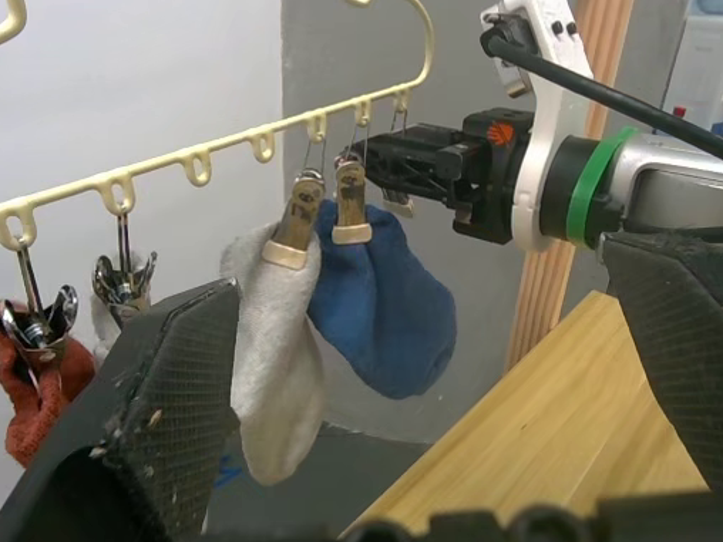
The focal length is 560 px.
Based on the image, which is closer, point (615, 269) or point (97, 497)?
point (97, 497)

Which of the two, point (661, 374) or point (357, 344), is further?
point (357, 344)

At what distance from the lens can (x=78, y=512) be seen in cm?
6.4

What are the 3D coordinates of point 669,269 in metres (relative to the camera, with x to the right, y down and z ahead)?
(0.045, 0.000, 0.082)

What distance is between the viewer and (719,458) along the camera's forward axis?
0.07 meters

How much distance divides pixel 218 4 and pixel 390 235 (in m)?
0.73

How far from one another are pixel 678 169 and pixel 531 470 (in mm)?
238

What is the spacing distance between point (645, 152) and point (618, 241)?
5.56 inches

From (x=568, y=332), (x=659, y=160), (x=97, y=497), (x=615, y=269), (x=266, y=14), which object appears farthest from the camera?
(x=266, y=14)

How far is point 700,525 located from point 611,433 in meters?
0.41

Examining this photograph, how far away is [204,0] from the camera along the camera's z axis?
832 mm

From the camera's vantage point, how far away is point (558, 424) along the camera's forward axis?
0.42 m

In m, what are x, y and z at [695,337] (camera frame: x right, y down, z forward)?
(0.045, 0.009, 0.075)

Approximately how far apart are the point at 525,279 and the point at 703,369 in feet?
1.64

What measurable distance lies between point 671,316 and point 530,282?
48.4 cm

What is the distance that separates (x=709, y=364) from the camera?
0.236 ft

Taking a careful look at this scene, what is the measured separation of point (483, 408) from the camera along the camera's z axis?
43.6 cm

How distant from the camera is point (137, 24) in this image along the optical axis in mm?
787

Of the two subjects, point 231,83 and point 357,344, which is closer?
point 357,344

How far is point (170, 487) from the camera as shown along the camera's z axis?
0.07 meters

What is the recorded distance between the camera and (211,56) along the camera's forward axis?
2.852 feet

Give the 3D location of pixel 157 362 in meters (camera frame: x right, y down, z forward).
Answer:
(-0.026, 0.011, 0.073)

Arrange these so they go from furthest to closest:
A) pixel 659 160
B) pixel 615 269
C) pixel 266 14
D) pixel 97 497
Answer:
pixel 266 14 > pixel 659 160 > pixel 615 269 > pixel 97 497
